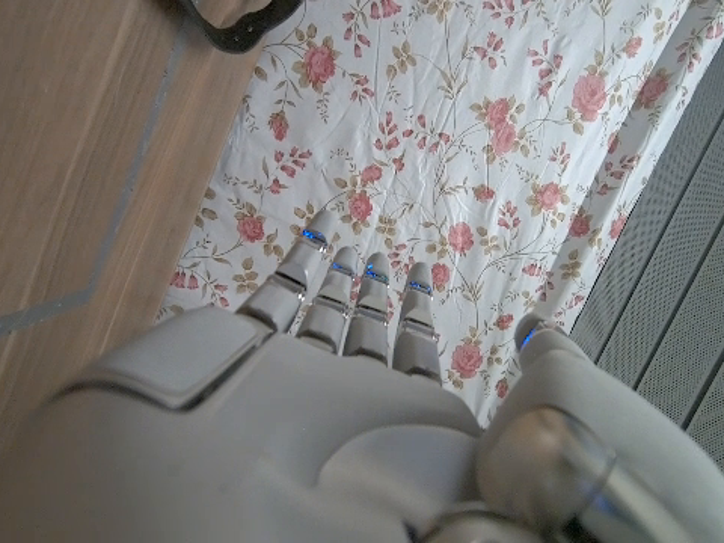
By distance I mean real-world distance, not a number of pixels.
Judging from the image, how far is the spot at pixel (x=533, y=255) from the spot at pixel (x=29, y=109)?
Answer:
0.807 m.
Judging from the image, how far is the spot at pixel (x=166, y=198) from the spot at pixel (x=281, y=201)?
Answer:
0.222 m.
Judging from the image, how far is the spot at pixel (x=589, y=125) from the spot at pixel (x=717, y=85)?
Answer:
1.391 m.
